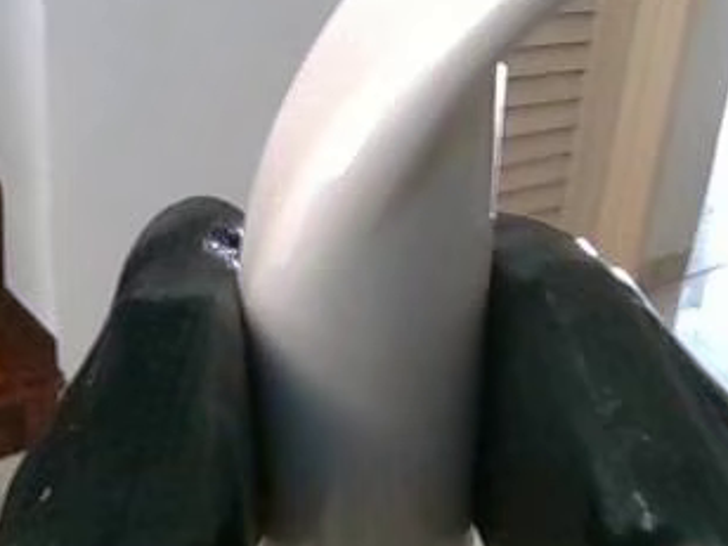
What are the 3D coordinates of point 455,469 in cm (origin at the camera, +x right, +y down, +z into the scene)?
(0.7, 1.6, 8.2)

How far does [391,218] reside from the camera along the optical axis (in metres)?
0.068

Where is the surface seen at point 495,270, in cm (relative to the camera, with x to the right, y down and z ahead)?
(1.0, 0.0, 7.7)

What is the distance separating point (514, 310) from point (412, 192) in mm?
12

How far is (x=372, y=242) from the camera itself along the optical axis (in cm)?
6.8

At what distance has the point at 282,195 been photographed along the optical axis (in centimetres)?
7.1

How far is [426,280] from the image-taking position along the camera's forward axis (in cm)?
7.0

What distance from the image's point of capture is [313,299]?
70mm

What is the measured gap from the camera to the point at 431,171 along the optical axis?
0.069 metres

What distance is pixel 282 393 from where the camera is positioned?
75 millimetres

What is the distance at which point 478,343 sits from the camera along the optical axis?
0.246ft

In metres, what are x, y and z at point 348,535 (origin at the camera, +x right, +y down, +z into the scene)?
(-0.001, 0.022, 0.082)

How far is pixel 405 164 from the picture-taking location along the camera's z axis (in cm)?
6.8

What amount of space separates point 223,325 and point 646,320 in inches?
1.23
